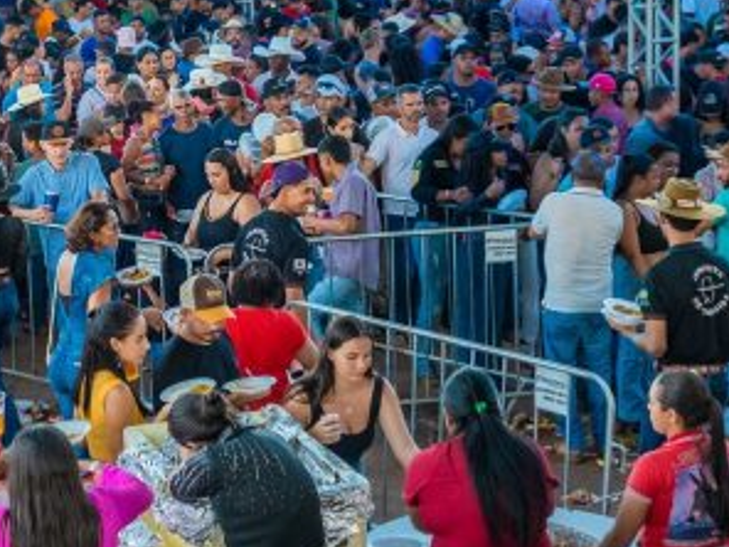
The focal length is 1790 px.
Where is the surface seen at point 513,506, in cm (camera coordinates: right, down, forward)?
(40, 62, 499)

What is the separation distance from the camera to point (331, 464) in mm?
5296

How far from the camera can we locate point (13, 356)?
400 inches

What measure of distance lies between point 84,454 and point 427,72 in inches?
362

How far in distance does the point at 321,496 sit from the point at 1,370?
16.3 feet

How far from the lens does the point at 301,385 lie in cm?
614

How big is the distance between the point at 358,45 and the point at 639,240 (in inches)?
289

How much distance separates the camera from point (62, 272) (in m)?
8.16

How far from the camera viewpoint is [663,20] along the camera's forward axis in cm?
1316

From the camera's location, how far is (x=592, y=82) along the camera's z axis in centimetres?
1201

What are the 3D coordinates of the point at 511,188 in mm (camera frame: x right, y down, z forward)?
(799, -471, 10018)

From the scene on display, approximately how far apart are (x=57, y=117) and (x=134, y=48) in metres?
3.33

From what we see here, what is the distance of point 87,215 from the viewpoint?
25.7 ft

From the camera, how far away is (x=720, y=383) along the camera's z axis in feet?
25.7

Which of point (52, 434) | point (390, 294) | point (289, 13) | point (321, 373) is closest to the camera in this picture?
point (52, 434)

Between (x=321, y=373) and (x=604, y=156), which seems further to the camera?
(x=604, y=156)

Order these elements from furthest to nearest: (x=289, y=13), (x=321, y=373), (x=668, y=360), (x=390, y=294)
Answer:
(x=289, y=13) → (x=390, y=294) → (x=668, y=360) → (x=321, y=373)

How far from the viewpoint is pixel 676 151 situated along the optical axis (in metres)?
8.99

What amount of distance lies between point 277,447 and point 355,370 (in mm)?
1102

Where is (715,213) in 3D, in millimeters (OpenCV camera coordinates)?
(1486, -264, 7886)

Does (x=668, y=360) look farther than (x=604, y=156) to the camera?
No

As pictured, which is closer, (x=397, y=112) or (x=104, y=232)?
(x=104, y=232)

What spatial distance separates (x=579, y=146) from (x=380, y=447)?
6.40ft
